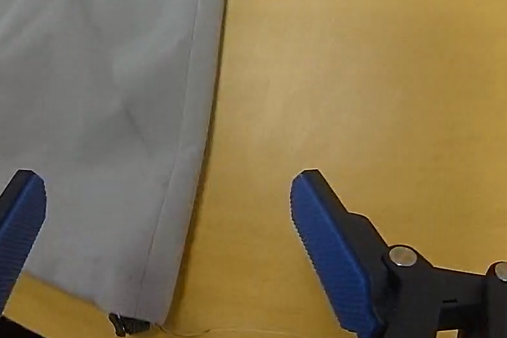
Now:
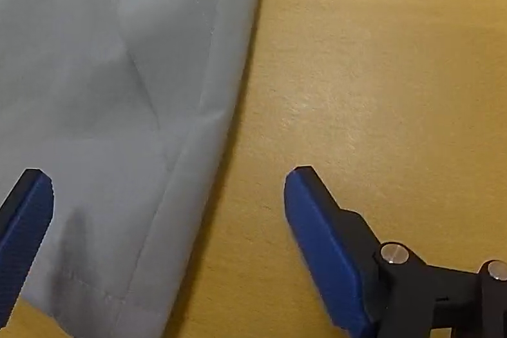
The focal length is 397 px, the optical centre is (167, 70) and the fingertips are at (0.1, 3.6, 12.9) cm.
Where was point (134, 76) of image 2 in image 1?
[130, 121]
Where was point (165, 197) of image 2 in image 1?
[162, 209]
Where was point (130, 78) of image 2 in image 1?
[126, 123]
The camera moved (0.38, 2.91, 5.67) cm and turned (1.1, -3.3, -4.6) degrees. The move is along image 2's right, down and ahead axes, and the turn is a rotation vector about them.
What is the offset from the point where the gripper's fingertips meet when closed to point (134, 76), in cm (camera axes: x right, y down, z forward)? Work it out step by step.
Match in image 1: (130, 121)
Lens distortion: small
Without the rotation = (130, 121) rotated by (-1.1, 3.3, 4.6) degrees = (149, 126)
Disparity in y = 126 - 76 = 50 px
Pixels from centre = 126 - 70 = 56 px
Depth = (focal length * move down - pixels from centre * move ahead) / disparity = (397 * 2.91 - 56 * 5.67) / 50 = (1155.27 - 317.52) / 50 = 837.75 / 50 = 16.8 cm
Right of the camera = (x - centre x) * depth / focal length = (134 - 167) * 16.8 / 397 = -1.4 cm
Down from the camera = (y - centre y) * depth / focal length = (76 - 70) * 16.8 / 397 = 0.3 cm
From the fingertips = (right, down, depth) - fingertips = (-1.4, 0.3, 16.8) - (0.1, 3.6, 12.9) = (-1.5, -3.3, 3.9) cm
Would the fingertips close on that exact spot? no
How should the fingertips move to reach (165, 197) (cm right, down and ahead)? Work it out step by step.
Match in image 1: (162, 209)
Lens distortion: too large to triangulate
Depth ≈ 13.6 cm
Right of the camera ≈ -0.1 cm
Down from the camera ≈ 4.5 cm
From the fingertips = (right, down, depth) - fingertips = (-0.1, 4.5, 13.6) - (0.1, 3.6, 12.9) = (-0.2, 0.9, 0.7) cm
Would the fingertips close on that exact spot? maybe
